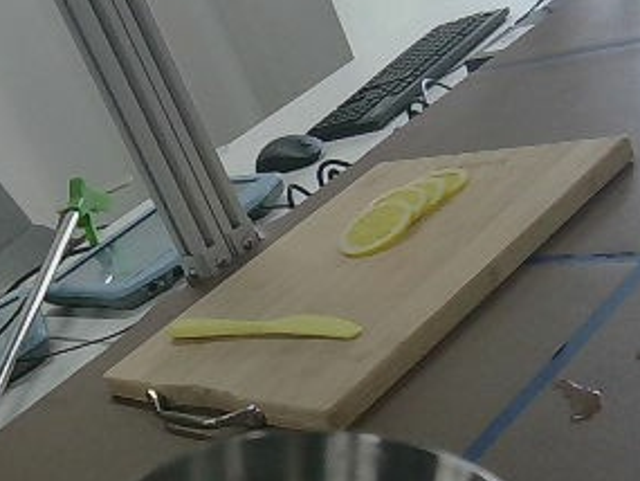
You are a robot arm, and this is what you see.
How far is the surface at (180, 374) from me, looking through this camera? 672 millimeters.
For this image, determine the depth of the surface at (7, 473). 683 millimeters.
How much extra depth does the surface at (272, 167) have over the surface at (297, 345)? 839 millimeters.
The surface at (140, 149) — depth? 817 millimeters.
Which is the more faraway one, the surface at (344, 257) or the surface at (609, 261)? The surface at (344, 257).
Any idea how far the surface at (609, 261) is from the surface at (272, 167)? 897 millimeters.
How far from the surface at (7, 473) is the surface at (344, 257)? 277 millimeters.
